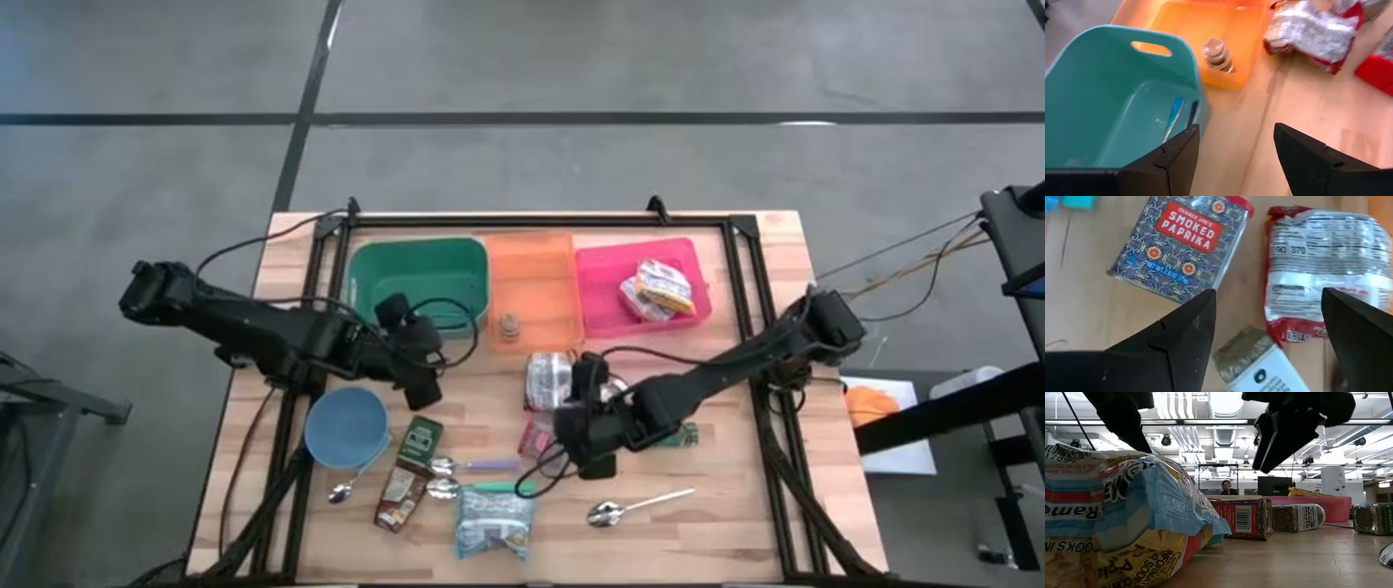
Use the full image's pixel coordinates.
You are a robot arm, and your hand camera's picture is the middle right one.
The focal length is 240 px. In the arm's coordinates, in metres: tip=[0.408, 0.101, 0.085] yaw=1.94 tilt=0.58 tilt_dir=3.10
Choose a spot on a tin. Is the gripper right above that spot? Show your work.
Tin: pixel (1181, 225)
Spot straight below the gripper: (1234, 301)
Error right in the image ≈ -0.044 m
Error up in the image ≈ 0.047 m
Image right, in the arm's axes = (cos(yaw), sin(yaw)) = (cos(1.94), sin(1.94)) = (-0.361, 0.933)
Image up, in the arm's axes = (-sin(yaw), cos(yaw)) = (-0.933, -0.361)
Move = error right × image right + error up × image up = -0.044 × (-0.361, 0.933) + 0.047 × (-0.933, -0.361) = (-0.028, -0.058) m
Target = tip + move = (0.408, 0.101) + (-0.028, -0.058) = (0.380, 0.043) m
Length of the move = √((-0.028)² + (-0.058)²) = 0.064 m
Lined up (within 0.02 m)? 0.064 ≥ 0.02, so no
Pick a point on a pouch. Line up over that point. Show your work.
Pouch: pixel (1328, 269)
Spot straight below the gripper: (1234, 301)
Error right in the image ≈ 0.065 m
Error up in the image ≈ 0.025 m
Image right, in the arm's axes = (cos(yaw), sin(yaw)) = (cos(1.94), sin(1.94)) = (-0.361, 0.933)
Image up, in the arm's axes = (-sin(yaw), cos(yaw)) = (-0.933, -0.361)
Move = error right × image right + error up × image up = 0.065 × (-0.361, 0.933) + 0.025 × (-0.933, -0.361) = (-0.047, 0.052) m
Target = tip + move = (0.408, 0.101) + (-0.047, 0.052) = (0.361, 0.153) m
Length of the move = √((-0.047)² + 0.052²) = 0.070 m
Lined up before the move (within 0.02 m)? 0.070 ≥ 0.02, so no
